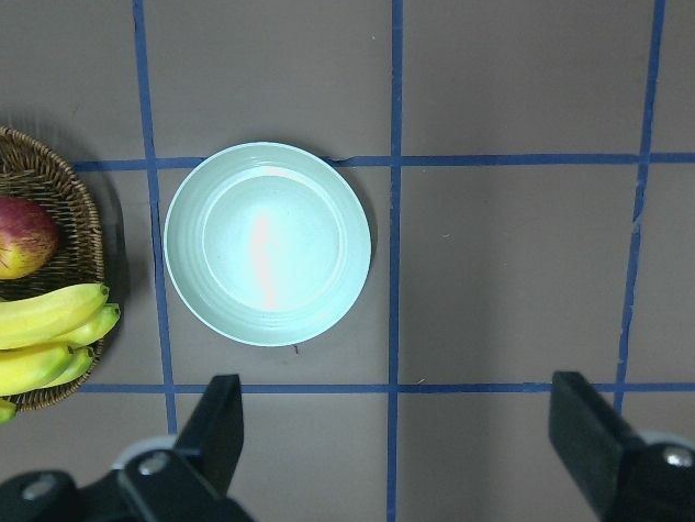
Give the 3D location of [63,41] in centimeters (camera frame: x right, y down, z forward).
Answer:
(-26.5, -20.5, 48.2)

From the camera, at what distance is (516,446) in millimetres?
553

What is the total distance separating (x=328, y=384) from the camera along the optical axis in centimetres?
54.5

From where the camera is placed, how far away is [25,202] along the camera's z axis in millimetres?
475

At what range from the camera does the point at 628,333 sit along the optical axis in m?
0.524

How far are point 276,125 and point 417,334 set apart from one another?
0.252 meters

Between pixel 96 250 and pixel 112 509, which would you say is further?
pixel 96 250

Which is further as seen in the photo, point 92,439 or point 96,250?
point 92,439

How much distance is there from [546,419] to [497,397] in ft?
0.193

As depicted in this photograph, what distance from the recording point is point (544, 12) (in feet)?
1.520

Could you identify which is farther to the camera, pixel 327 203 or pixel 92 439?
pixel 92 439

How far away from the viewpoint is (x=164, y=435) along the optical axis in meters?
0.560

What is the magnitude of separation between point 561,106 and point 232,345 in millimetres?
403

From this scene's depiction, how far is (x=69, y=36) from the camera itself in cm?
48.1

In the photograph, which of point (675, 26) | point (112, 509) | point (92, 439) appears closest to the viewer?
point (112, 509)

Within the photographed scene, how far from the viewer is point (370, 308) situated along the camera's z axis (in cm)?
52.6

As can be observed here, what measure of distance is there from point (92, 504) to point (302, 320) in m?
0.423

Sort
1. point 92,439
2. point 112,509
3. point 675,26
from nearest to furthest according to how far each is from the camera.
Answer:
1. point 112,509
2. point 675,26
3. point 92,439

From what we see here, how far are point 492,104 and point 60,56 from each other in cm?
40.8

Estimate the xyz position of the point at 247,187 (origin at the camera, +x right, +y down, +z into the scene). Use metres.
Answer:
(-0.096, -0.071, 0.497)

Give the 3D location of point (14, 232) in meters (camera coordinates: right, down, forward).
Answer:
(-0.289, -0.025, 0.451)

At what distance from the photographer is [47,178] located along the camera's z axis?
19.34 inches

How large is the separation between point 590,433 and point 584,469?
11mm
